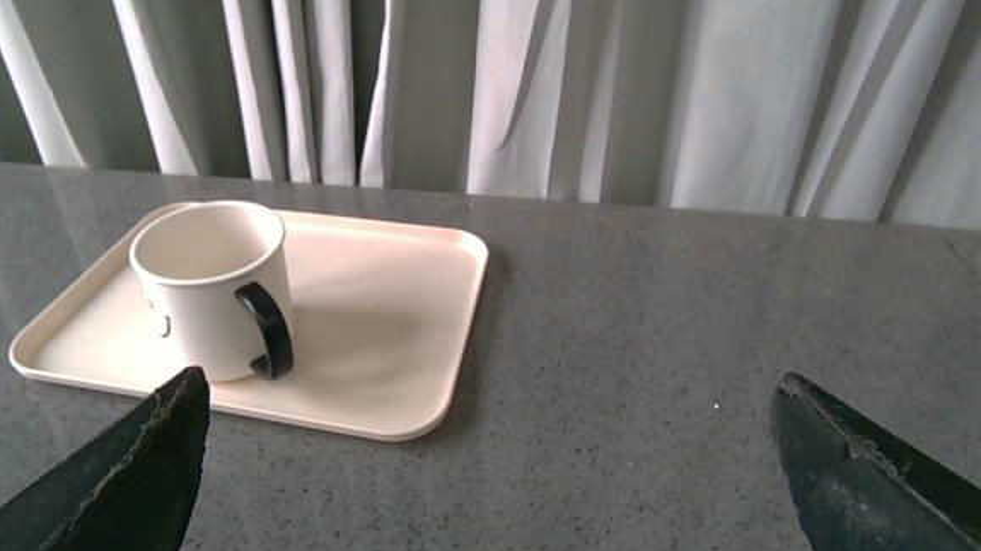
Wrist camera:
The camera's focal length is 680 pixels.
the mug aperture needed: 3.2 inches
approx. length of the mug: 4.6 inches
